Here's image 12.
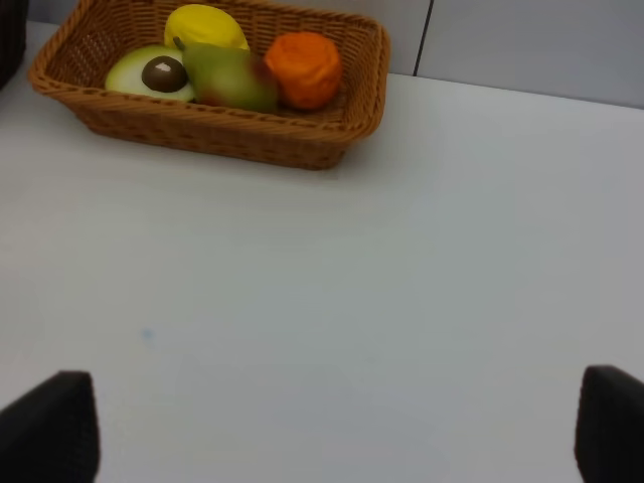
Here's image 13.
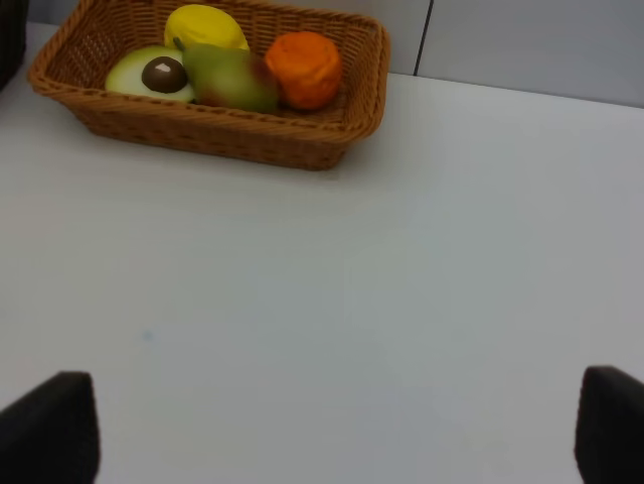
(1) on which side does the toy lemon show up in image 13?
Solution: Left.
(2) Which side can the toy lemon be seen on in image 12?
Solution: Left.
